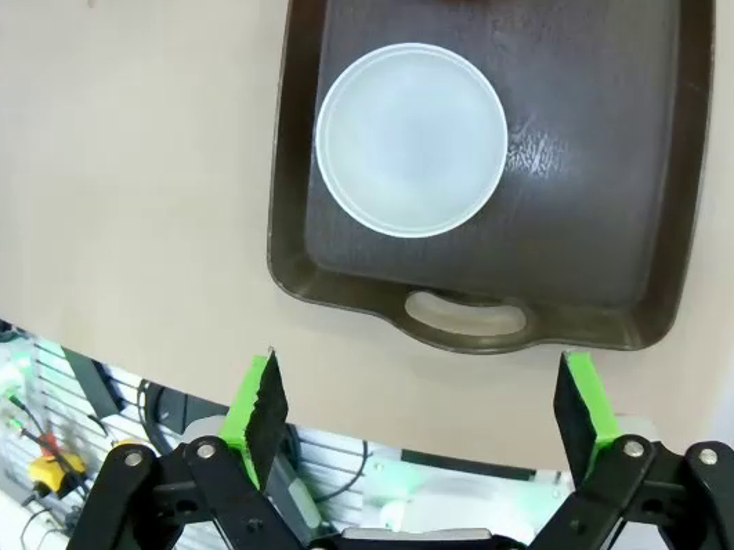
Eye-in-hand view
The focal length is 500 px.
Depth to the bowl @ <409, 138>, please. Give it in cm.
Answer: 33.3
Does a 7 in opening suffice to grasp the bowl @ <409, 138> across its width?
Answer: Yes
